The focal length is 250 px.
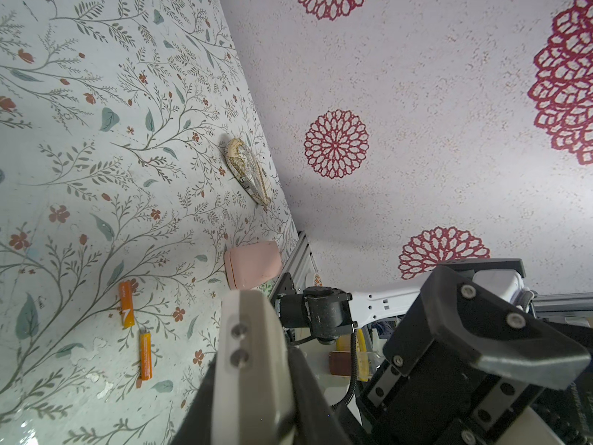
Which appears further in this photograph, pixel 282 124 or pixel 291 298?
pixel 282 124

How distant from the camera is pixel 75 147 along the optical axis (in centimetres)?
22.1

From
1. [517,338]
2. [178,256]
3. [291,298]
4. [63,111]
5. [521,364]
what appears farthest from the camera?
[291,298]

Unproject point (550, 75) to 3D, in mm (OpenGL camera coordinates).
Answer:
(486, 267, -564)

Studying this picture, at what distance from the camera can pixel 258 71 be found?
67.8cm

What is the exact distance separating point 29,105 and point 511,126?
81.3cm

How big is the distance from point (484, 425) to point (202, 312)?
300 millimetres

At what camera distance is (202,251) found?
363mm

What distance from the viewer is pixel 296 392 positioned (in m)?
0.072

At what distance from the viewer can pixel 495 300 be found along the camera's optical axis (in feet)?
0.511

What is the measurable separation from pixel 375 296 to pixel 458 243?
381mm

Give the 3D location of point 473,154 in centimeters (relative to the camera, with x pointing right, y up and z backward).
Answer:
(40.1, 14.7, -64.1)

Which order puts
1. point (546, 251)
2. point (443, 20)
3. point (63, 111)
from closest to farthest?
1. point (63, 111)
2. point (443, 20)
3. point (546, 251)

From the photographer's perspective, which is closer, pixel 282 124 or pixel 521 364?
pixel 521 364

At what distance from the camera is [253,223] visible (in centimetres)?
52.3

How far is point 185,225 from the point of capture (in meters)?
0.340

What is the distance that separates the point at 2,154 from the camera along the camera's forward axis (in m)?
0.168

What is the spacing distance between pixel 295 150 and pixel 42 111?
23.19 inches

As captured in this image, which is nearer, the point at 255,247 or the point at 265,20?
the point at 255,247

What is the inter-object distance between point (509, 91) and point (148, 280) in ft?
2.473

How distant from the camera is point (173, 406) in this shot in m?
0.269

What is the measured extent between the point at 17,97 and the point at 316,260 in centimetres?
76.3

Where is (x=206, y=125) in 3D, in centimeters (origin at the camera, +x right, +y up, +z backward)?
(-16.7, 16.7, -43.6)
